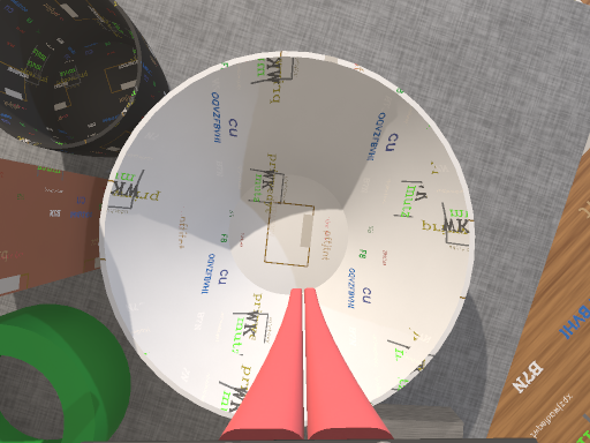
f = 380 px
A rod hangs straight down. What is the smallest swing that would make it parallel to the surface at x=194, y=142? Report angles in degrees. 43
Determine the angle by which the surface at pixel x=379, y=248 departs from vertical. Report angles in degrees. 46
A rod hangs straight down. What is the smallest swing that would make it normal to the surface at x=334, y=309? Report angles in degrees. 44
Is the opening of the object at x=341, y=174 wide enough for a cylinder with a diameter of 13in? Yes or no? No
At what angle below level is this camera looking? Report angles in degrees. 89
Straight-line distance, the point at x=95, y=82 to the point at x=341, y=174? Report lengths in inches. 7
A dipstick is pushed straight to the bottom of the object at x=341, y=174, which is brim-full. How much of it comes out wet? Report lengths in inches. 2
